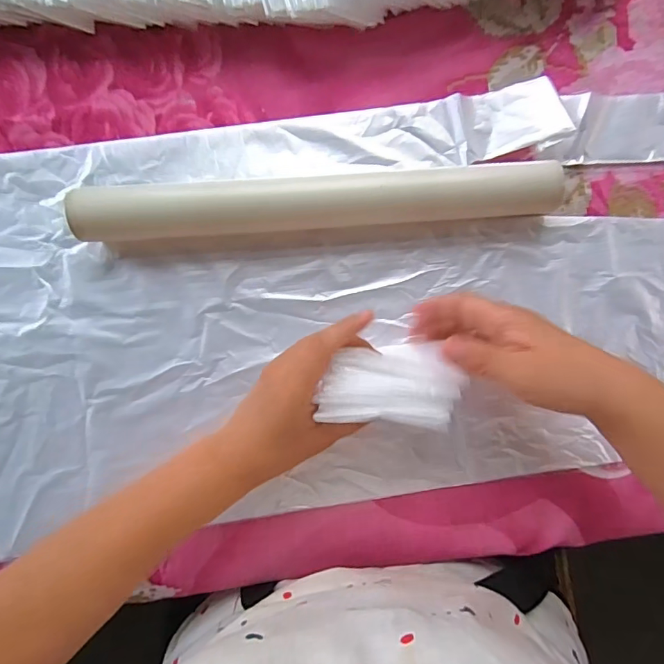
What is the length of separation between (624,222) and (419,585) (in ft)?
1.042

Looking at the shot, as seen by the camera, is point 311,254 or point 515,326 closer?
point 515,326

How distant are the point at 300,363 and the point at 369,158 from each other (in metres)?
0.185

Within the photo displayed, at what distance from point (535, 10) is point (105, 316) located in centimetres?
42.7

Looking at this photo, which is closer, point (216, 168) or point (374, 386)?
point (374, 386)

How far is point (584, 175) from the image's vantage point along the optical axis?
13.91 inches

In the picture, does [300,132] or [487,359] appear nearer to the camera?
[487,359]

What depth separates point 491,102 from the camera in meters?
0.352

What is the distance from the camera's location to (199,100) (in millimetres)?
366

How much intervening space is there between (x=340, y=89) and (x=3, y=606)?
39.7 cm

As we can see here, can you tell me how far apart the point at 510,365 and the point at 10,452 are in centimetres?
37.4

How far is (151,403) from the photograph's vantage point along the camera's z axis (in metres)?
0.370

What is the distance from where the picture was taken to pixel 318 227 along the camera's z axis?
35.4 centimetres

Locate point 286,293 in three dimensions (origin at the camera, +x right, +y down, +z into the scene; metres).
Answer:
(-0.035, -0.031, 0.364)

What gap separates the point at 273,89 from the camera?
0.363 m

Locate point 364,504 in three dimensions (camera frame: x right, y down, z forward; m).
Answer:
(0.027, 0.135, 0.363)

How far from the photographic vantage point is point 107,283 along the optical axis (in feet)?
1.204

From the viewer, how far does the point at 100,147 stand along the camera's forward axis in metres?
0.366

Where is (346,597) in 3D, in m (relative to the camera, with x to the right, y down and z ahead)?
(0.010, 0.158, 0.278)

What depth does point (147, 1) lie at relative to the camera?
0.333m

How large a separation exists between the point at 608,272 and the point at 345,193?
220 mm
